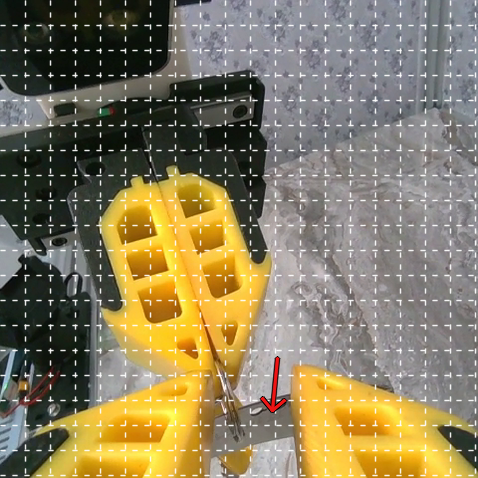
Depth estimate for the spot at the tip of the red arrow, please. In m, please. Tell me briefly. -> Around 0.107 m.
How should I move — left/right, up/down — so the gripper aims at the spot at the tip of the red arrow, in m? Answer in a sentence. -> Slide 0.006 m right and 0.016 m down.
